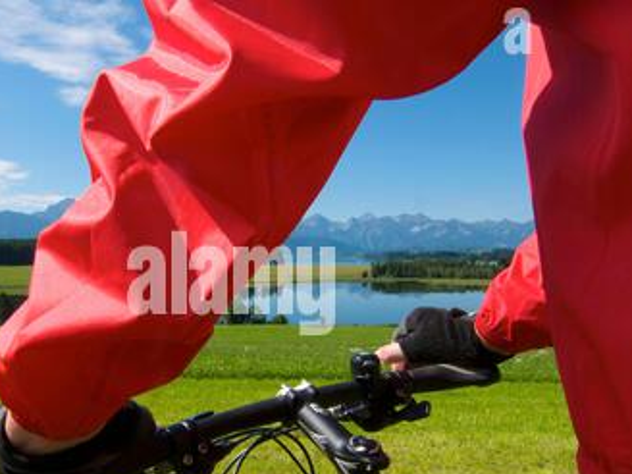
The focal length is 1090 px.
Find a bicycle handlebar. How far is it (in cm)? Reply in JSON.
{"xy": [291, 405], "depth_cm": 122.7}
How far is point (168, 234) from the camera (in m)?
0.79
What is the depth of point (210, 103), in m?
0.79
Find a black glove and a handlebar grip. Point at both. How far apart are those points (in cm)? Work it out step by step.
Black glove: pixel (444, 340), depth ≈ 138.7 cm
Handlebar grip: pixel (444, 378), depth ≈ 134.1 cm
Gap in the image plane ≈ 4.7 cm
Depth gap = 138.7 − 134.1 = 4.6 cm
Straight-line distance = √(gap in the image plane² + depth gap²) = √(4.7² + 4.6²) = 6.6 cm
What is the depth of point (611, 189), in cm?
86.1
